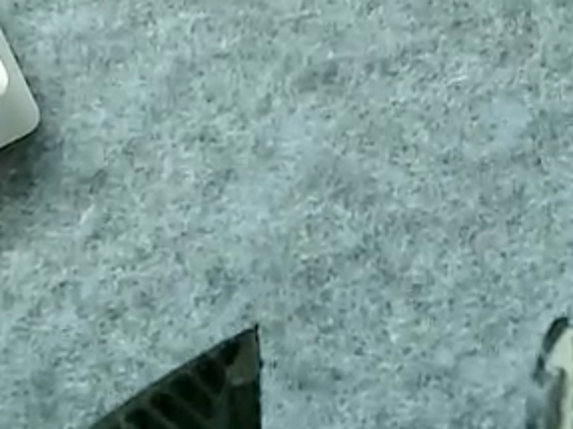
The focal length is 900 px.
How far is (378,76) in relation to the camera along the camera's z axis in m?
0.181

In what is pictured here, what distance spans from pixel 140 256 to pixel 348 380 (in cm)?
4.7

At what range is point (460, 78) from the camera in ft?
0.588

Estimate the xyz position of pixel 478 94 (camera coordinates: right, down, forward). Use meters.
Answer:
(0.038, -0.024, 0.178)

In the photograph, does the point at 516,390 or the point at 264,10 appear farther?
the point at 264,10

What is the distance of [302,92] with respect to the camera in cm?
18.2

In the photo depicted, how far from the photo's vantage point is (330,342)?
0.169 m

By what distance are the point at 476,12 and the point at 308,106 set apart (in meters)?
0.039

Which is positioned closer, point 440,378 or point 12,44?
point 440,378

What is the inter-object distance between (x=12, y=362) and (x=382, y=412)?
0.233ft

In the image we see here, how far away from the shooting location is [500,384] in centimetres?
16.4

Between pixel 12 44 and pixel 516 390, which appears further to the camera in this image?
pixel 12 44

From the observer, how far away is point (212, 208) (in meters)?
0.177

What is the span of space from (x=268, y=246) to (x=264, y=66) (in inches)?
1.48

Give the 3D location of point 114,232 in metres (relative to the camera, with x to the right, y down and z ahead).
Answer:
(-0.034, 0.004, 0.178)

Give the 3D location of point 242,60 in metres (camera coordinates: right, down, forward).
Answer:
(-0.009, -0.031, 0.185)

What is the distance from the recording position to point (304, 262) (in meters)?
0.173

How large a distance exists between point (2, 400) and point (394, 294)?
0.077 metres

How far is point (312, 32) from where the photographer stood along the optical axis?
0.185m

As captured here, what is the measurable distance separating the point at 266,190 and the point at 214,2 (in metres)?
0.042

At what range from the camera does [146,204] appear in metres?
0.179
